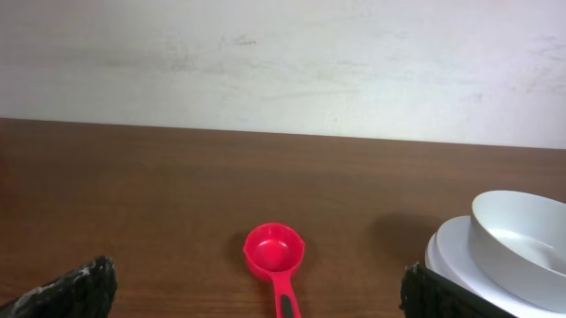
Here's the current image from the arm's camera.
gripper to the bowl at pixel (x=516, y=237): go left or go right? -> Confirmed: right.
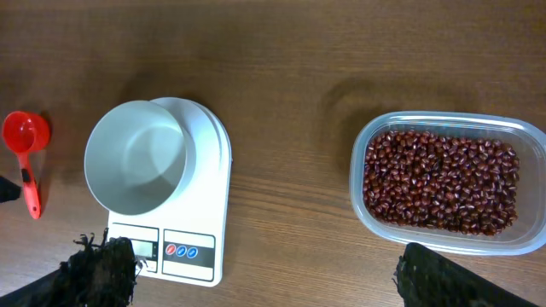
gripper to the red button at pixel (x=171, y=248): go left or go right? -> Confirmed: left.
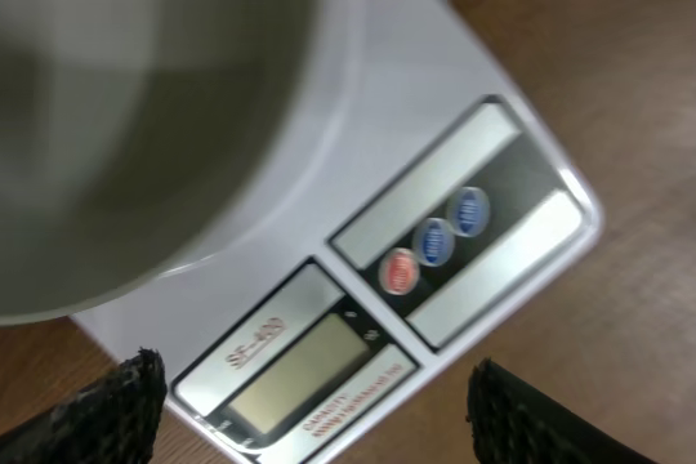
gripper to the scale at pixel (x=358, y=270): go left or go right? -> Confirmed: right.
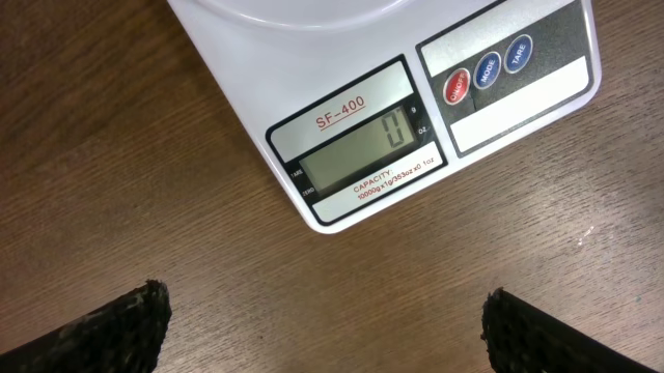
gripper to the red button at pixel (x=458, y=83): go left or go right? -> Confirmed: right.
